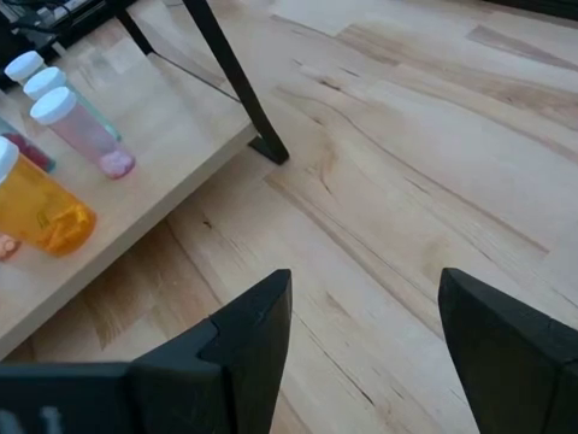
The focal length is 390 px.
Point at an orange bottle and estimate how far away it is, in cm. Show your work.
Pixel: (31, 198)
Edges: (3, 232), (34, 164)
Size in pixels = √((34 - 3)² + (232 - 164)²) = 75 px
Actual size ≈ 4.2 cm
Depth = focal length × actual size / size in pixels = 390 × 4.2 / 75 = 21.8 cm
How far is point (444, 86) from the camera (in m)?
0.292
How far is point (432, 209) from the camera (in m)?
0.236
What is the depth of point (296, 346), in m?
0.213
